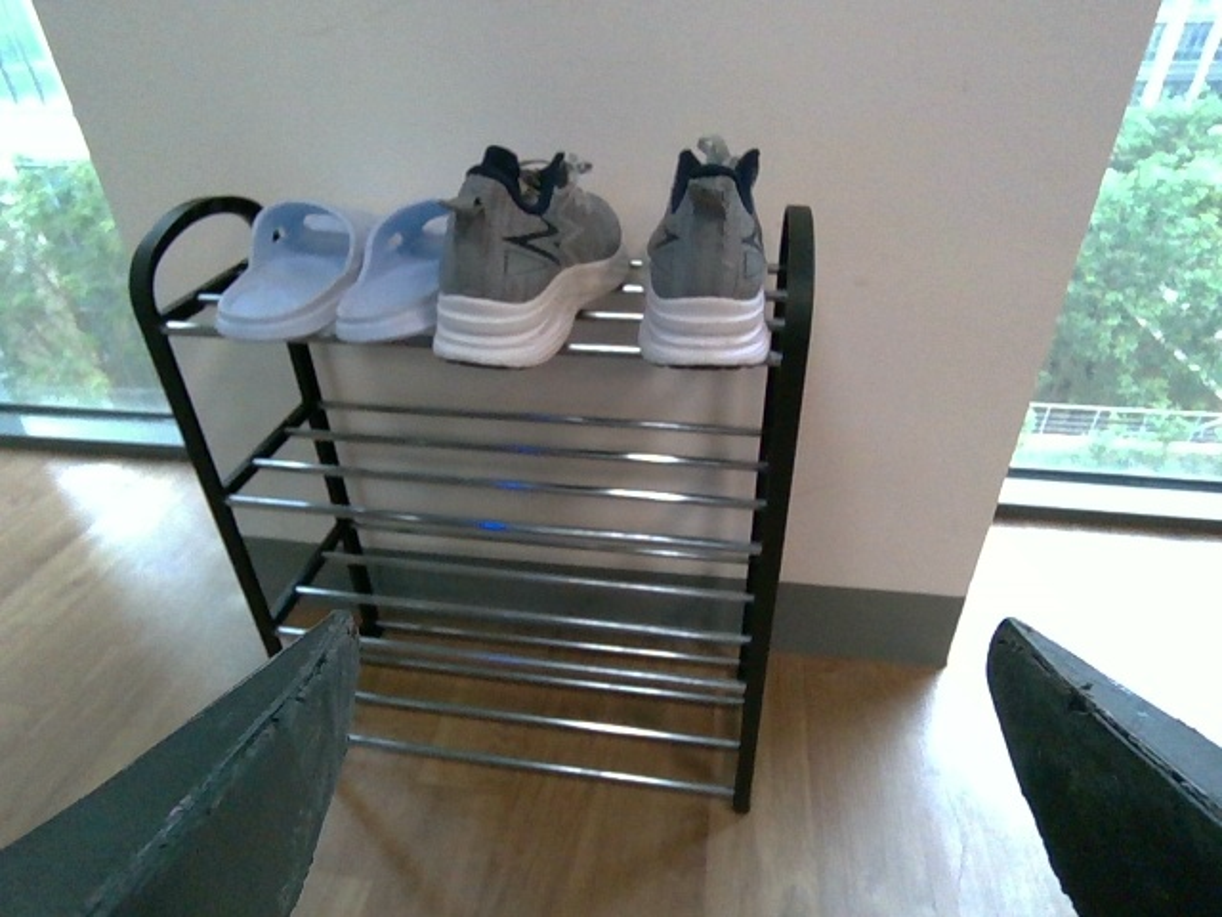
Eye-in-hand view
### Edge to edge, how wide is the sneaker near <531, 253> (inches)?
5.2

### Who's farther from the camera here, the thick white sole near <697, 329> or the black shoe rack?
black shoe rack

